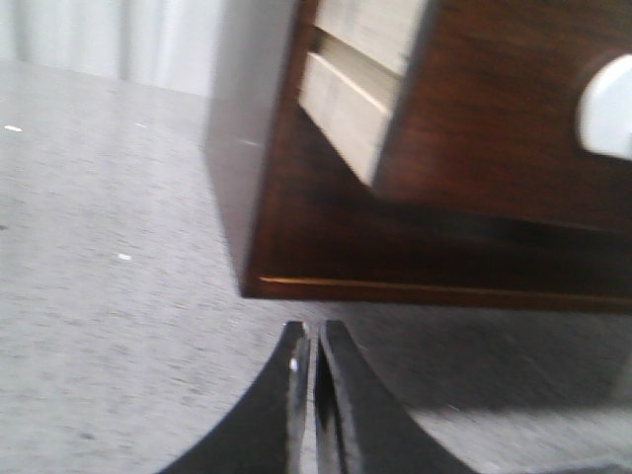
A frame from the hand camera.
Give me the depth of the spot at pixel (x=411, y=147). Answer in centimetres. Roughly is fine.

14 centimetres

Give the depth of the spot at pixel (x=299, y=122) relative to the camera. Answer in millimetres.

242 millimetres

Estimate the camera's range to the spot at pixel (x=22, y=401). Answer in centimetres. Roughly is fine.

19 centimetres

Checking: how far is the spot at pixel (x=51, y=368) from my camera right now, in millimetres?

206 millimetres

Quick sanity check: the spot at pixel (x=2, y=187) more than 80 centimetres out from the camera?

nope

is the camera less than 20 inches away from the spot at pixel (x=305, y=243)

yep

